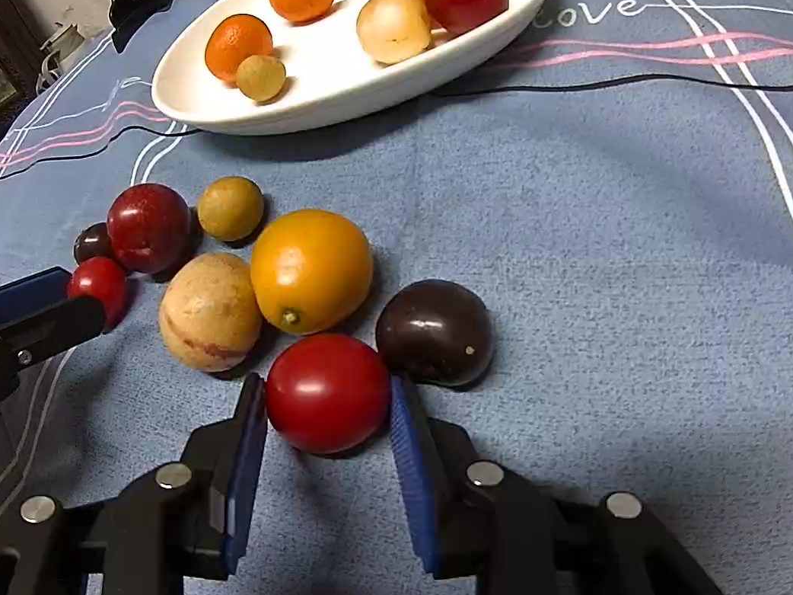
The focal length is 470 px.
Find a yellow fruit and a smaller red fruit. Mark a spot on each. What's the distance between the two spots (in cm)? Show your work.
Yellow fruit: pixel (313, 267), depth ≈ 12.9 cm
Smaller red fruit: pixel (98, 277), depth ≈ 18.4 cm
Offset across the image ≈ 9.5 cm
Depth offset = 18.4 − 12.9 = 5.5 cm
Straight-line distance = √(offset across the image² + depth offset²) = √(9.5² + 5.5²) = 11.0 cm
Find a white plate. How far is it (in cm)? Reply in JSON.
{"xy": [322, 43], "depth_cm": 26.4}
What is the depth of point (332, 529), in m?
0.110
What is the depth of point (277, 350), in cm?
15.1
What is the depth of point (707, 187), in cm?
11.6
